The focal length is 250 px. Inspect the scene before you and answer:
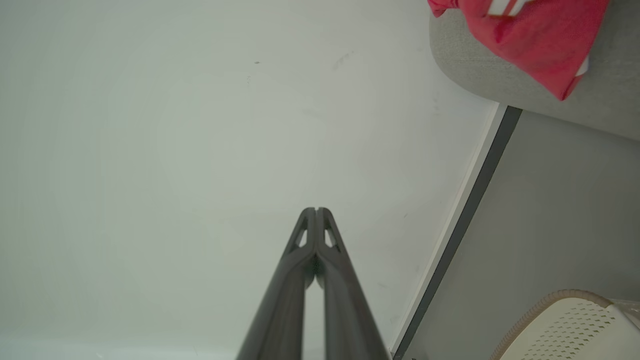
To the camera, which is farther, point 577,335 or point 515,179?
point 515,179

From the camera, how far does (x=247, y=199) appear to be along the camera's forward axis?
0.616 meters

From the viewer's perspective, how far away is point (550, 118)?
479 millimetres

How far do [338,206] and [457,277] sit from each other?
441mm

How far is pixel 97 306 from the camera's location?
0.785 meters

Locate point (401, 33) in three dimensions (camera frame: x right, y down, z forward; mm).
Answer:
(162, -323, 458)

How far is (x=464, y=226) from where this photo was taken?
2.202 feet

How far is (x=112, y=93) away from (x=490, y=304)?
3.267 ft

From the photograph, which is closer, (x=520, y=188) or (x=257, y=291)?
(x=520, y=188)

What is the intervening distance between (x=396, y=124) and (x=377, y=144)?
0.197 feet

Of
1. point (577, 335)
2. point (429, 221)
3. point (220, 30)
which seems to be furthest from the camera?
point (429, 221)

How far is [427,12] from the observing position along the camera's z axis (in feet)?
1.451

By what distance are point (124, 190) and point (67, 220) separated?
207 mm

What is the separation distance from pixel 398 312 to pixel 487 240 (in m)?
0.395

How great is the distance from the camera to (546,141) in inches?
19.17

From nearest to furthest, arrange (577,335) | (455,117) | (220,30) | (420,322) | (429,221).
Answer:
(577,335) < (220,30) < (455,117) < (429,221) < (420,322)

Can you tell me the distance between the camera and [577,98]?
0.173 meters

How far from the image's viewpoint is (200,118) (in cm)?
52.0

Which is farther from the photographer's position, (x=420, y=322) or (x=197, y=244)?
(x=420, y=322)

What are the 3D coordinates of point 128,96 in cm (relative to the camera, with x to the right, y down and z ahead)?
(-39.0, -21.5, 49.2)

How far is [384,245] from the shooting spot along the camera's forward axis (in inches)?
27.60

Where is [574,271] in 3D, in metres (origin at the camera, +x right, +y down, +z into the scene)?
(0.469, 0.129, 0.413)

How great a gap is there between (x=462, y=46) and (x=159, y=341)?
3.928ft
